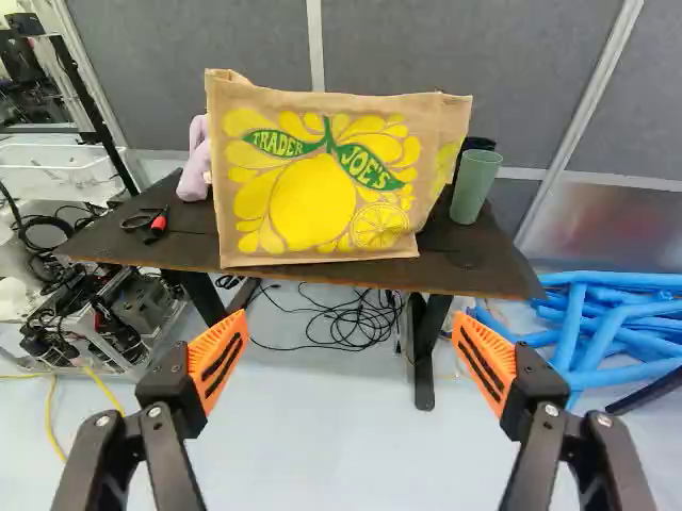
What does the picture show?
A robot gripper with orange fingertips faces a dark table holding a Trader Joe's bag with a lemon design, a green cup, scissors and a few other items, with cables and blue tubes nearby.
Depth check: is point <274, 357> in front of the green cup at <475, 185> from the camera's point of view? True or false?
false
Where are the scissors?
On the dark table, left of the bag
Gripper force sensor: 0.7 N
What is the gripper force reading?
The gripper force sensor reads 0.7 N.
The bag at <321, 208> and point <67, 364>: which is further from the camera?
point <67, 364>
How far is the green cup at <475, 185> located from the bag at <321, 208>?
approximately 395 mm
